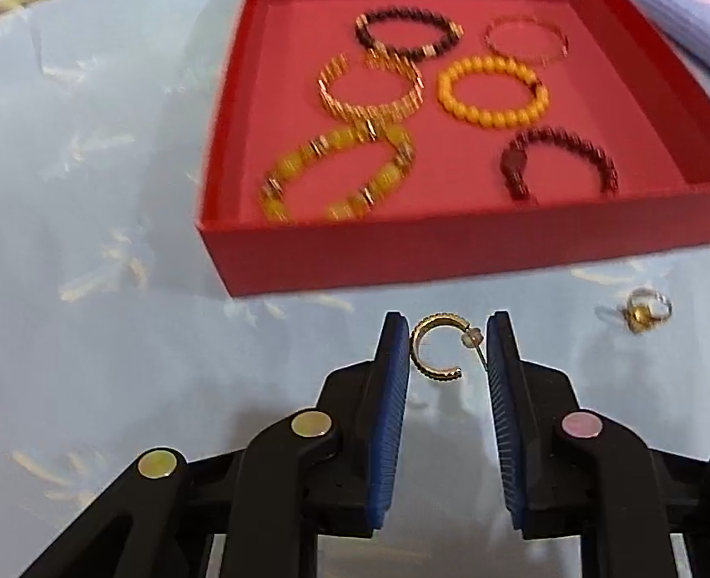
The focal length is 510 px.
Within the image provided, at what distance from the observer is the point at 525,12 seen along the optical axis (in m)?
0.32

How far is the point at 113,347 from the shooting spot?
7.92 inches

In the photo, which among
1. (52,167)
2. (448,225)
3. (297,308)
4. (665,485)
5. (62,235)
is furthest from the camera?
(52,167)

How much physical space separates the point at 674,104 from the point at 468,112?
119mm

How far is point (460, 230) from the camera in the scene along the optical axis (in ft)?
0.58

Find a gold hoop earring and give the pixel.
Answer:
(437, 348)

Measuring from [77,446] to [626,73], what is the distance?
361 mm

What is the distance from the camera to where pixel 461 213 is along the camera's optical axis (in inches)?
6.64

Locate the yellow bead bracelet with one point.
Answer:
[493, 93]

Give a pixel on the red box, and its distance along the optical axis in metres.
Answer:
[445,248], 0.188 metres

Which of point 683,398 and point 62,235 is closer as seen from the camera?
point 683,398

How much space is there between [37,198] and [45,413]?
121mm

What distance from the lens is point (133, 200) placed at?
23.9 centimetres

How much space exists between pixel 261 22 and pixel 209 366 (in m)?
0.22

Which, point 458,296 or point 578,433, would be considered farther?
point 458,296

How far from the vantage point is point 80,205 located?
0.784ft

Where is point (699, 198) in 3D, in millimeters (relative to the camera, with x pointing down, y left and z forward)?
(-33, -140, 174)

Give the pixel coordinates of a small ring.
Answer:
(646, 311)

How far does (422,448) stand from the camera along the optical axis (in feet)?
0.59

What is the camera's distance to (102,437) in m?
0.18

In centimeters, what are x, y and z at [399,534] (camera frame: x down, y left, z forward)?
(8.6, -1.2, 16.5)
